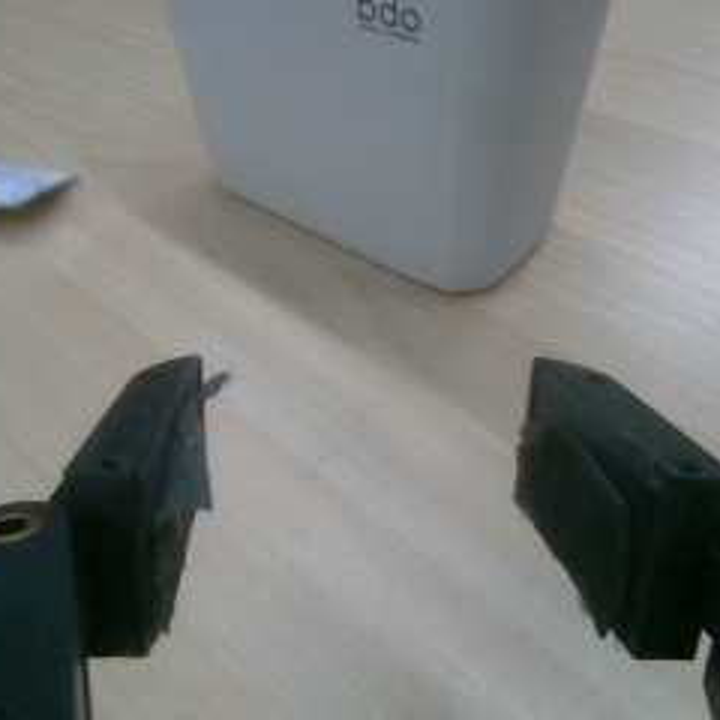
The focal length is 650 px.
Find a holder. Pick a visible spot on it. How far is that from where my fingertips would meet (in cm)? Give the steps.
Where the fingertips would meet: at (356, 397), depth ≈ 11.2 cm
Holder: at (391, 136), depth ≈ 20.1 cm
Forward = object depth - fingertip depth = 20.1 - 11.2 = 8.9 cm
Right of the fingertips ≈ 1.8 cm
Down from the fingertips ≈ -7.5 cm
Distance = sqrt(forward^2 + right^2 + down^2) = sqrt(8.9^2 + 1.8^2 + (-7.5)^2) = 11.8 cm
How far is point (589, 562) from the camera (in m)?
0.08
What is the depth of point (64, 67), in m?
0.39
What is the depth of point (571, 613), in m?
0.16
